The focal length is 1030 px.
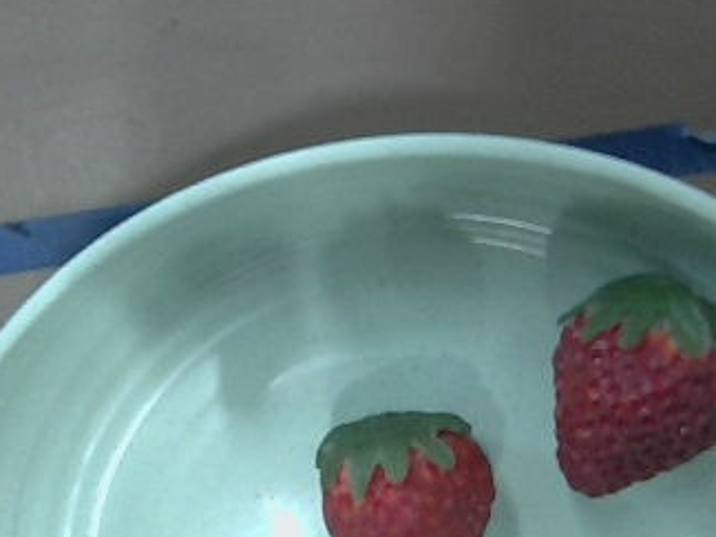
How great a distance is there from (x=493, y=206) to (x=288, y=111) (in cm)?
4.1

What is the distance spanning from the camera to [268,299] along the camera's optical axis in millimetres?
186

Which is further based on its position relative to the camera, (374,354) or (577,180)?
(374,354)

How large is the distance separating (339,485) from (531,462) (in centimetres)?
4.0

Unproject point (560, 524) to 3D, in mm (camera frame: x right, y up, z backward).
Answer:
(40, -51, -203)

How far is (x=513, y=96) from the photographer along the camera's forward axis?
18.6 cm

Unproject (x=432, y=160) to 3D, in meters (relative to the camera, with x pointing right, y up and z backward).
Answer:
(0.012, 0.017, -0.167)

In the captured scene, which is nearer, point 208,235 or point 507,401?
point 208,235

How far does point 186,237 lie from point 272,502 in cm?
6.0

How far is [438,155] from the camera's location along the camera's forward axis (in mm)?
165

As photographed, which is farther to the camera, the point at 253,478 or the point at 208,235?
the point at 253,478

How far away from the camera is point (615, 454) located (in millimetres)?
174

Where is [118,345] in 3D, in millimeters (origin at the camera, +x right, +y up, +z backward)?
(-43, -14, -184)

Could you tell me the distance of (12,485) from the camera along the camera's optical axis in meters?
0.190

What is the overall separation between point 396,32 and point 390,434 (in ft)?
0.234

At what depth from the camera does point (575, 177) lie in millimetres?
166

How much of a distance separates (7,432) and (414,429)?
74mm

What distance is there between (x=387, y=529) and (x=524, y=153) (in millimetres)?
69

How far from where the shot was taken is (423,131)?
187 millimetres

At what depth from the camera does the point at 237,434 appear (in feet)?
0.646

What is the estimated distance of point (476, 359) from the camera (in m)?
0.193
